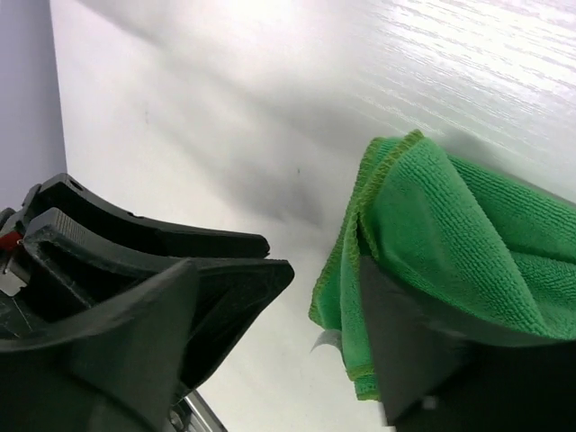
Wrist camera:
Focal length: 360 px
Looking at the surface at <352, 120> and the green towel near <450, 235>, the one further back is the surface at <352, 120>.
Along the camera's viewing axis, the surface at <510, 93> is 5.4 in out.
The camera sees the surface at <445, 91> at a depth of 6.0 in.
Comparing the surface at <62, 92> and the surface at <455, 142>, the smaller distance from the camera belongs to the surface at <455, 142>.
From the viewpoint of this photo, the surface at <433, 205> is 5.0 in away.
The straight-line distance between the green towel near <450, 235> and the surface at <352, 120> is 3.4 in.
